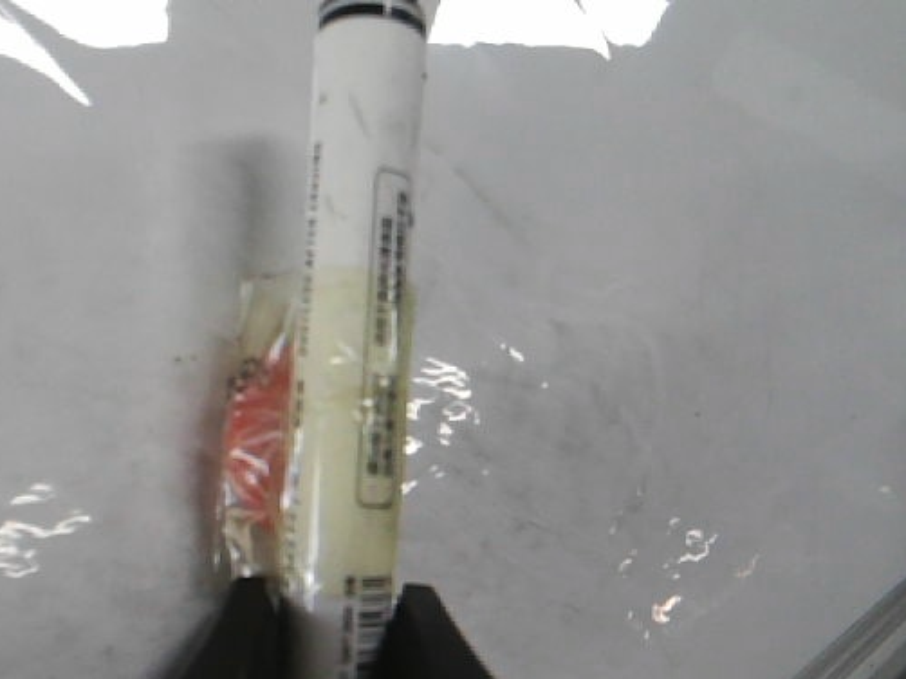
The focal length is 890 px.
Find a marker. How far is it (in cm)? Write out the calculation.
Location: (352, 324)
Endpoints: (290, 427), (403, 434)
Size in the image = sqrt((403 - 290)**2 + (434 - 427)**2) = 113 px
Real size ~ 1.3 cm
Distance from the camera = focal length * real size / size in the image = 890 * 1.3 / 113 = 10.2 cm
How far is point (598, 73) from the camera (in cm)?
20.0
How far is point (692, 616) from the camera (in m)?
0.193
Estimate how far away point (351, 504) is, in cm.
10.1
